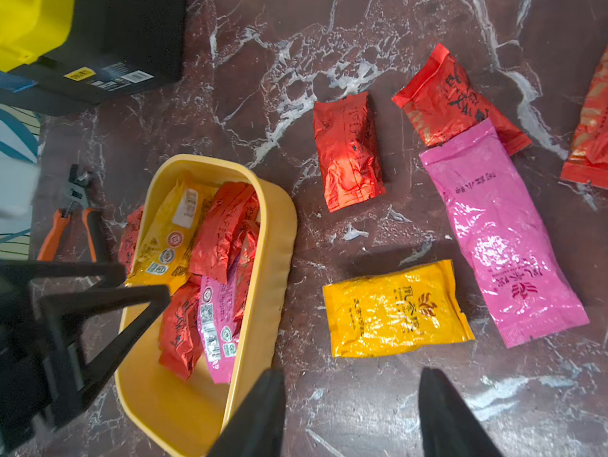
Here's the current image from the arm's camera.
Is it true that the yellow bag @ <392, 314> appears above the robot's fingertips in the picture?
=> yes
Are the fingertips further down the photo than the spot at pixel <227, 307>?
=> yes
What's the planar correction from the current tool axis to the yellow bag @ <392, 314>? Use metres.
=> 0.031 m right and 0.097 m down
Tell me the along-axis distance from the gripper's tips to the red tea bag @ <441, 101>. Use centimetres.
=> roughly 19.1 cm
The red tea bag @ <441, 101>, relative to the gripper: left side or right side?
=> right
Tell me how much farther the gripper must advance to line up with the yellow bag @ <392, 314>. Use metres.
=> roughly 0.122 m
